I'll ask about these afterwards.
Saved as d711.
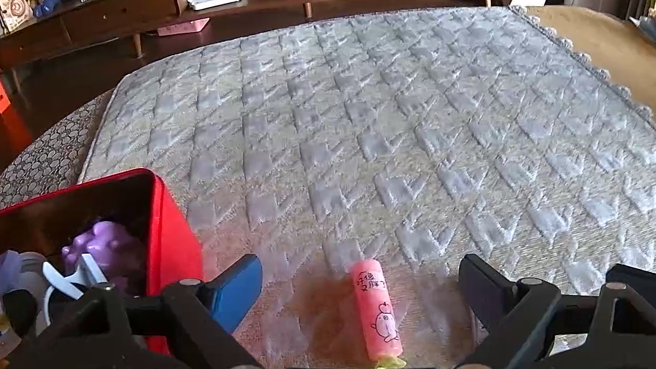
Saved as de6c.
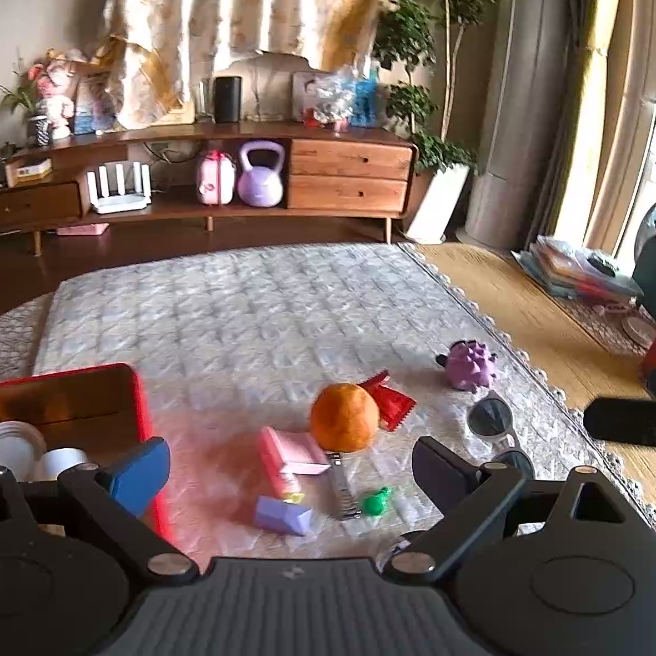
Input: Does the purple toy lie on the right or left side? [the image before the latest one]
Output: Left.
